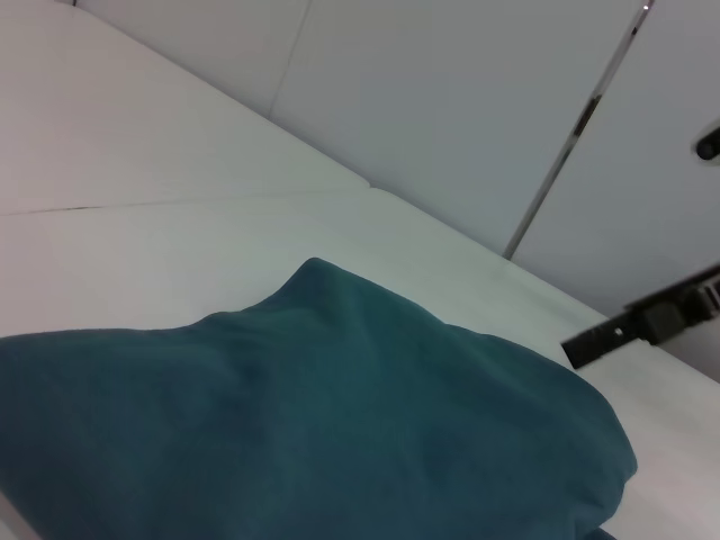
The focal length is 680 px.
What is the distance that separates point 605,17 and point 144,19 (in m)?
0.643

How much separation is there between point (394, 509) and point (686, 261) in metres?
0.542

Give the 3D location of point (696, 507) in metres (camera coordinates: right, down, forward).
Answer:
(0.226, 0.154, 0.455)

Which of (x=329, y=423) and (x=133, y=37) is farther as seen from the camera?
(x=133, y=37)

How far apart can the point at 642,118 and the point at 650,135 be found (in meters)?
0.019

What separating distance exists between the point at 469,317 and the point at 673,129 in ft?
1.032

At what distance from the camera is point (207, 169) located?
654 millimetres

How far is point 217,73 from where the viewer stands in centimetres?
96.2

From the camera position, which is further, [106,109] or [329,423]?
[106,109]

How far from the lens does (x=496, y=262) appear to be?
2.562 feet

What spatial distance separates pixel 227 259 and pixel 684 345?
52.0 cm

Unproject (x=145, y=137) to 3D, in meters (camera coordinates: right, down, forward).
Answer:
(-0.198, -0.131, 0.661)

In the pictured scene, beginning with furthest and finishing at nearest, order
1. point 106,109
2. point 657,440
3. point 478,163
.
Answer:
point 478,163
point 106,109
point 657,440

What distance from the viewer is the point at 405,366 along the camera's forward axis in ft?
1.414

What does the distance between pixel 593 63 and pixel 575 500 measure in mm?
508

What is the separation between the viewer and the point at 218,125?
2.639ft

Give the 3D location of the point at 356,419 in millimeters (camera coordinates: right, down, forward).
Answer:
(2, 77, 365)

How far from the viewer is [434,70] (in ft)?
2.663

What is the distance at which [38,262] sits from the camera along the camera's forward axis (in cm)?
39.1

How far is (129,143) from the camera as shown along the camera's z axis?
62.6 centimetres

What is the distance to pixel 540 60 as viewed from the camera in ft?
2.473

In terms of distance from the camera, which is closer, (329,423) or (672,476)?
(329,423)

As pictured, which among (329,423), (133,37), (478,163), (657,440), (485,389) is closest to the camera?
(329,423)
